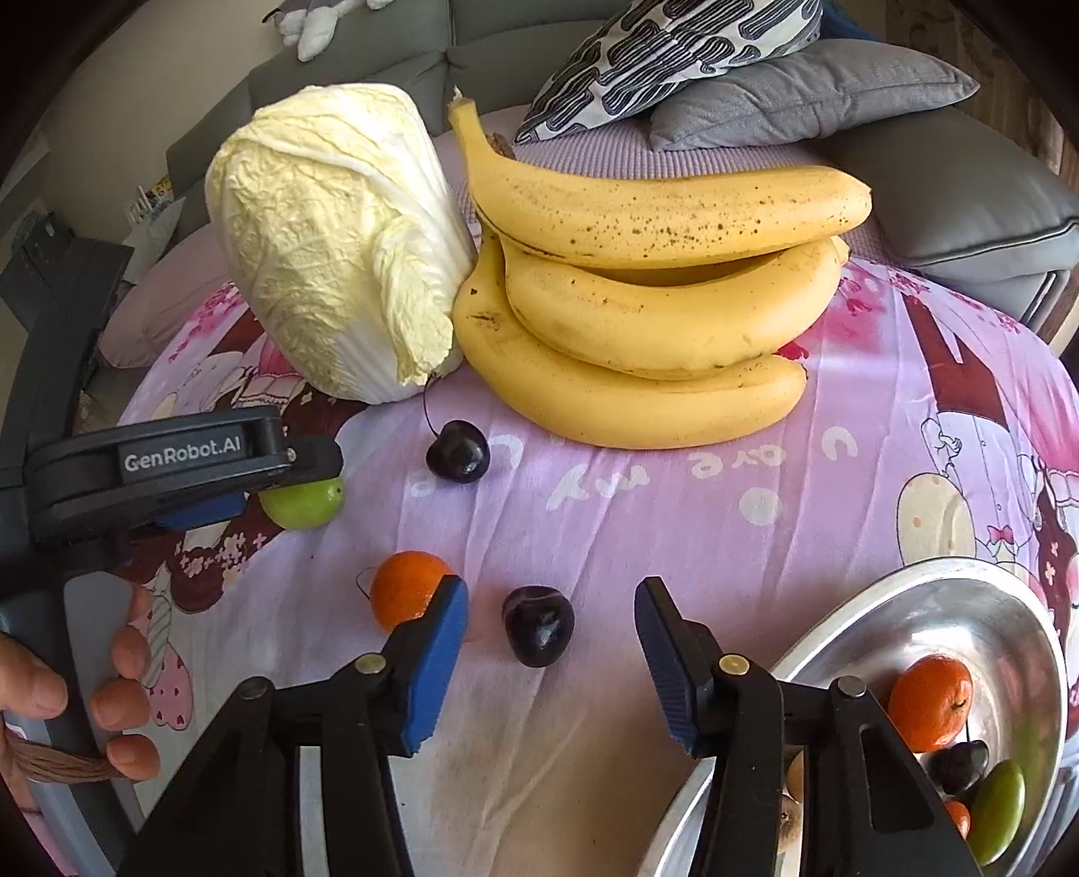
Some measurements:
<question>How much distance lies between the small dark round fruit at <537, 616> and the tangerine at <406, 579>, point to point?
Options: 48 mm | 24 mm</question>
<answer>48 mm</answer>
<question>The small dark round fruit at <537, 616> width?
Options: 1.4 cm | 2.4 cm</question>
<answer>2.4 cm</answer>
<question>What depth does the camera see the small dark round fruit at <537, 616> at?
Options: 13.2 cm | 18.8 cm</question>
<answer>13.2 cm</answer>
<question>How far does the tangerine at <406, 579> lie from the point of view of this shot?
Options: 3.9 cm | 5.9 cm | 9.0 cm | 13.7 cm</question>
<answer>13.7 cm</answer>
